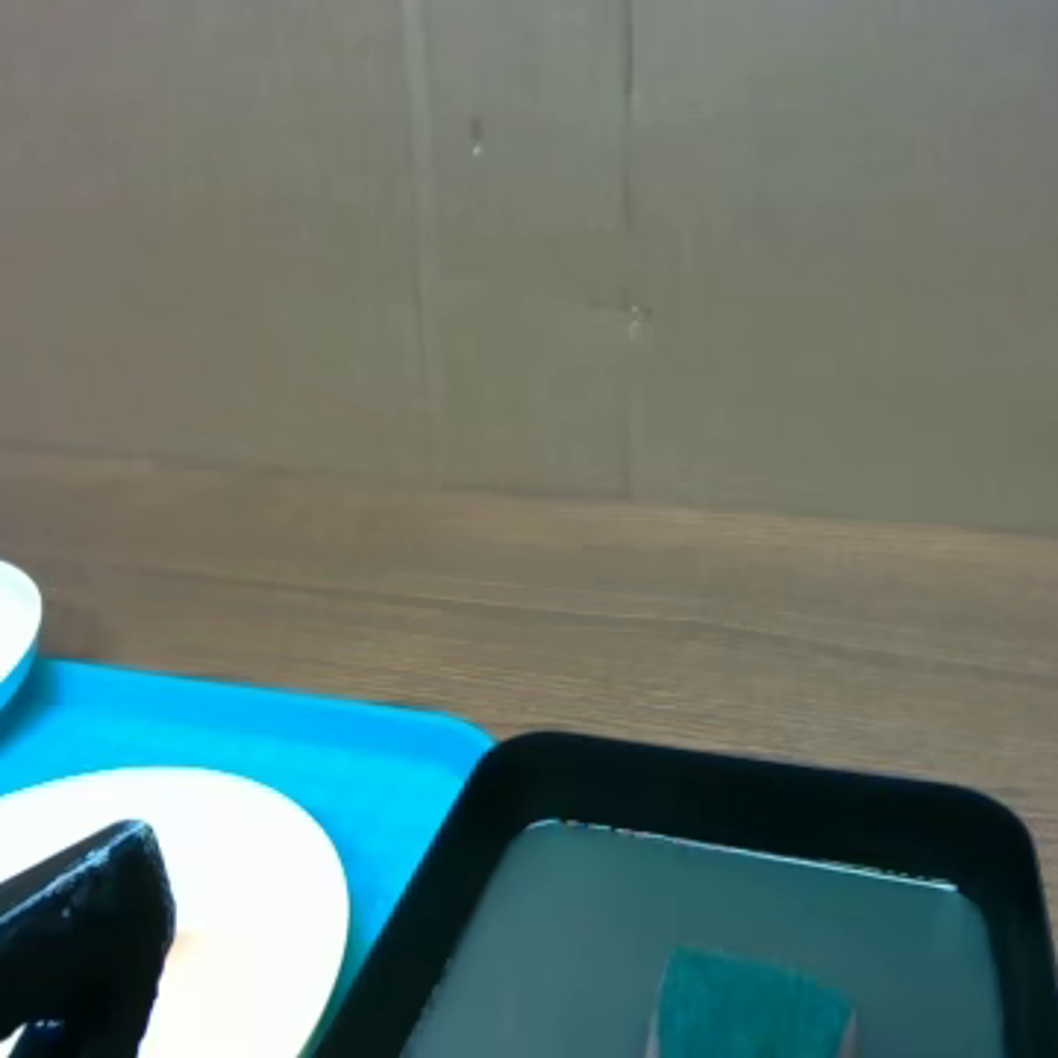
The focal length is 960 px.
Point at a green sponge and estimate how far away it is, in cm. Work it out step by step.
Pixel: (742, 1009)
Edge pixels: (659, 1003), (847, 1003)
Span in the image = 847 - 659 = 188 px
Real span ≈ 5.2 cm
Distance from the camera = focal length × real span / span in the image = 960 × 5.2 / 188 = 26.6 cm
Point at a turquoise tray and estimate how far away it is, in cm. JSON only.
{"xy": [371, 762], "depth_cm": 40.2}
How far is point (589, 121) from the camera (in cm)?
57.0
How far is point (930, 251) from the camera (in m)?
0.55
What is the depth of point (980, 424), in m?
0.58
